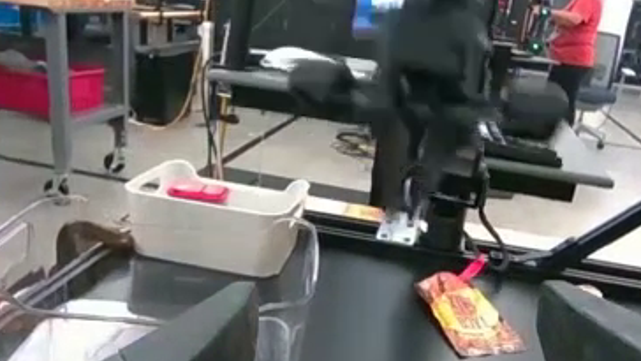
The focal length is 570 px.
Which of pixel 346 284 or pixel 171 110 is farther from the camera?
pixel 171 110

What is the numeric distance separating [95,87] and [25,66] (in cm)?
37.4

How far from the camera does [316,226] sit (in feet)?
2.584

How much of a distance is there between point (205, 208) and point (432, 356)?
0.942 feet

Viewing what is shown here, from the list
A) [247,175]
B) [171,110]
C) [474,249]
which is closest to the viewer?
[474,249]

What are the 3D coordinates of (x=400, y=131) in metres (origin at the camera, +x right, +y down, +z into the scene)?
(0.055, -0.033, 0.390)

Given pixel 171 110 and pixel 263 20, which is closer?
pixel 263 20

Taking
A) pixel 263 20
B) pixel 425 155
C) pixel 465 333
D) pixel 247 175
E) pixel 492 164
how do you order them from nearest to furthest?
pixel 425 155 < pixel 465 333 < pixel 492 164 < pixel 263 20 < pixel 247 175

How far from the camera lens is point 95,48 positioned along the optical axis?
3555mm

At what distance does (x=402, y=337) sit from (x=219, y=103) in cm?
81.4

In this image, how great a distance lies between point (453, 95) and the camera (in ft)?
1.225

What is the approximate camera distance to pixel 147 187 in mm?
704

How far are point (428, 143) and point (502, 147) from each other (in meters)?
0.713

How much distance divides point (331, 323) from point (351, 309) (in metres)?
0.038

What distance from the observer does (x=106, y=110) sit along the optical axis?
3.420 meters

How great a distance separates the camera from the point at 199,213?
0.636 meters

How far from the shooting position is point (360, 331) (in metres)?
0.568

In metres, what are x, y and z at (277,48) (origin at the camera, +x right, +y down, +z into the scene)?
(-0.095, -0.295, 1.301)

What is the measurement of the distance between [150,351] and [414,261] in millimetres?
683

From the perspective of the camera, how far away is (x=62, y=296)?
569 millimetres

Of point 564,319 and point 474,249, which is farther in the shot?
point 474,249

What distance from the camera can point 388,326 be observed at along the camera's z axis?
0.583m

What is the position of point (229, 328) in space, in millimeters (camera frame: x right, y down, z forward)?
(-14, 23, 87)
